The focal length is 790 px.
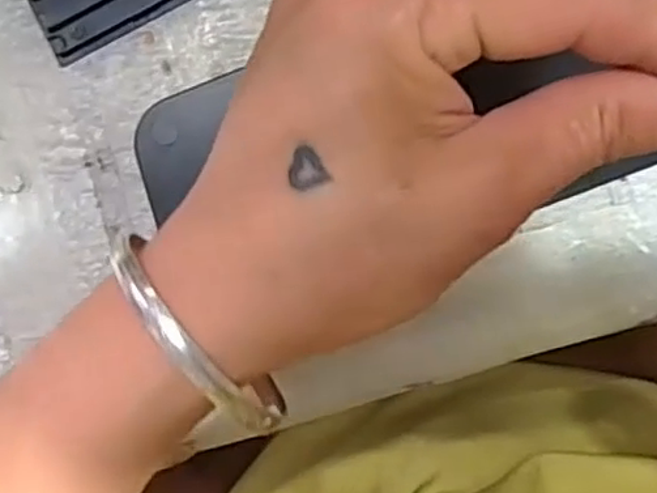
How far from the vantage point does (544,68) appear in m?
0.16

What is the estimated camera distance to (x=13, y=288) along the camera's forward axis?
25.0 cm

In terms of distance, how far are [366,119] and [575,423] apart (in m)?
0.22

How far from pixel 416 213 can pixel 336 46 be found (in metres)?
0.03

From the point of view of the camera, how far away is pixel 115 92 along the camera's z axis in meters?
0.25

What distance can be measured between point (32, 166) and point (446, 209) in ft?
0.51

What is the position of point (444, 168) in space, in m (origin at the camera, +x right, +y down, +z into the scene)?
(0.021, -0.015, 0.153)

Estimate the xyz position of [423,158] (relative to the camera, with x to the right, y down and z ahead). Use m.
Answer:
(0.017, -0.017, 0.153)

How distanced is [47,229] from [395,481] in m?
0.16

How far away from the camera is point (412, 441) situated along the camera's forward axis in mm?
324

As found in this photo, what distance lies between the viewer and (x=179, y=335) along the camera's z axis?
0.16m

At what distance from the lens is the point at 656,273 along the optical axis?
0.27 metres

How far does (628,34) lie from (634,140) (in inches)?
0.85

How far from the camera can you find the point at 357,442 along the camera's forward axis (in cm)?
33.4

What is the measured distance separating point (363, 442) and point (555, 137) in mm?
198

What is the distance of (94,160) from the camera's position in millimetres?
253

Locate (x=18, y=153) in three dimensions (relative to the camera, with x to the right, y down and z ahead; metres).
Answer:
(-0.103, -0.031, 0.248)

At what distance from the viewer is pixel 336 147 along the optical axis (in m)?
0.15
